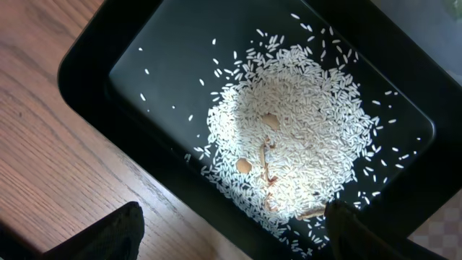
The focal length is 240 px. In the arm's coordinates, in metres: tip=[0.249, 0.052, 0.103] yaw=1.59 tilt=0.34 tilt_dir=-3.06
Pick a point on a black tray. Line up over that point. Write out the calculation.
Black tray: pixel (154, 139)
Where the gripper would land: (234, 154)
Error right in the image ≈ -0.071 m
Error up in the image ≈ 0.011 m
Image right, in the arm's axes = (cos(yaw), sin(yaw)) = (cos(1.59), sin(1.59)) = (-0.019, 1.000)
Image up, in the arm's axes = (-sin(yaw), cos(yaw)) = (-1.000, -0.019)
Move = error right * image right + error up * image up = -0.071 * (-0.019, 1.000) + 0.011 * (-1.000, -0.019) = (-0.010, -0.071) m
Goal = tip + move = (0.249, 0.052) + (-0.010, -0.071) = (0.239, -0.019) m
Length of the move = sqrt((-0.010)^2 + (-0.071)^2) = 0.072 m
Lined up already (within 0.02 m)? 0.072 >= 0.02, so no
